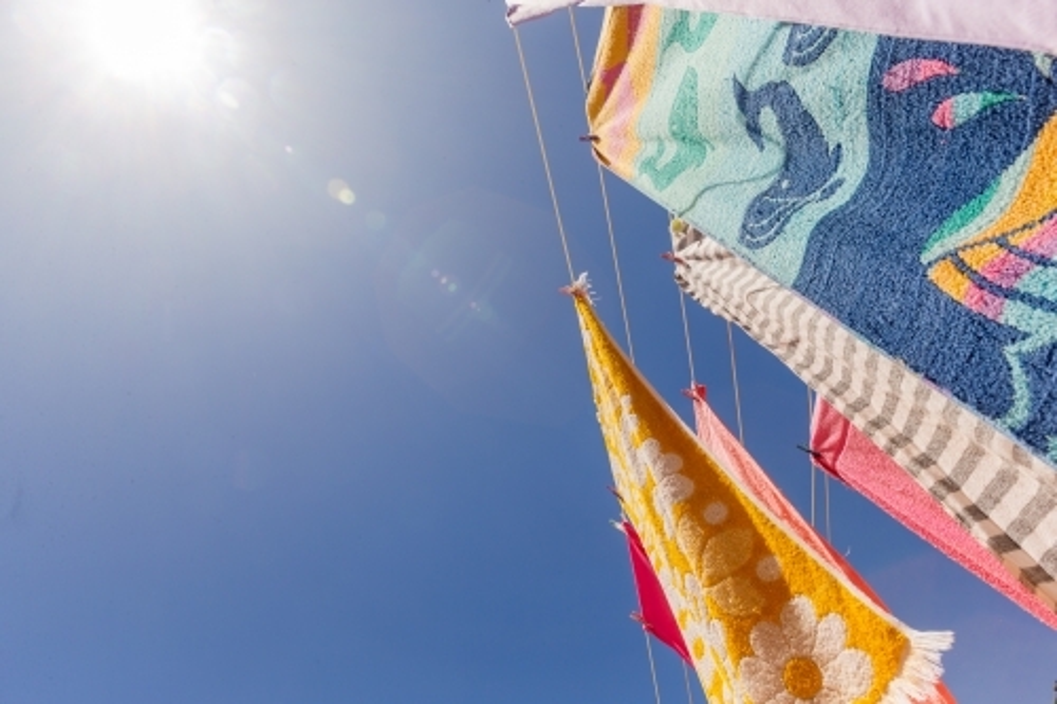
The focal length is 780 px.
Compute the depth of the hanging towel at (652,597) in camera coordinates. Round it. Use a full sentence.
The hanging towel at (652,597) has a depth from the camera of 2.5m.
Depth to the surface at (1009,409), please. Round it. Tell me briefly.
From the lens, the surface at (1009,409) is about 0.9m away.
Work out how far the surface at (859,292) is from the camera's viewpoint. Round it. Tell me briefly.
The surface at (859,292) appears at a camera distance of 1.1m.
Which has the lower depth value, the surface at (833,134) or the surface at (757,565)? Use a full sentence.
Of the surface at (757,565) and the surface at (833,134), the one nearer the lens is the surface at (833,134).
